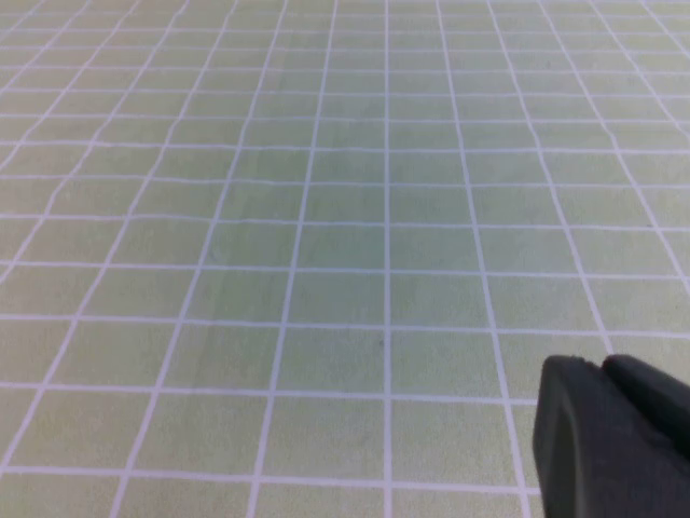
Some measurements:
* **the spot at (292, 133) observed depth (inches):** 16.0
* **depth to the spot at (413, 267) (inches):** 12.2
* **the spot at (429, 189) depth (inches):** 14.0
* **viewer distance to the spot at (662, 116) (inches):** 16.2
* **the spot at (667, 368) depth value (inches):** 10.3
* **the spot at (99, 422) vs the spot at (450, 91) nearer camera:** spot at (99, 422)
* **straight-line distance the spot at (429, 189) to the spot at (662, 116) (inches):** 6.7
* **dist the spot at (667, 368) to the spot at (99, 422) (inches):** 8.8
